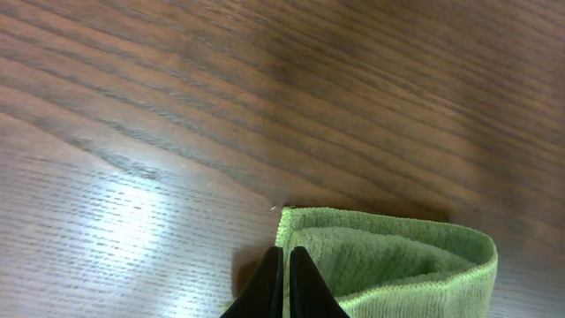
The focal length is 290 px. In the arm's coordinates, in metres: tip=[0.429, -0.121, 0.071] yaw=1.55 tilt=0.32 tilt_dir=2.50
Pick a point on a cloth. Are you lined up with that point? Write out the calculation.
Cloth: at (407, 268)
Spot straight below the gripper: (257, 188)
Offset right in the image ~ 0.090 m
Offset up in the image ~ -0.048 m
Image right, in the arm's axes = (cos(yaw), sin(yaw)) = (cos(1.55), sin(1.55)) = (0.021, 1.000)
Image up, in the arm's axes = (-sin(yaw), cos(yaw)) = (-1.000, 0.021)
Move = offset right * image right + offset up * image up = 0.090 * (0.021, 1.000) + (-0.048) * (-1.000, 0.021) = (0.050, 0.089) m
Target = tip + move = (0.429, -0.121) + (0.050, 0.089) = (0.479, -0.032) m
Length of the move = sqrt(0.050**2 + 0.089**2) = 0.102 m
Lined up (within 0.02 m)? 0.102 >= 0.02, so no
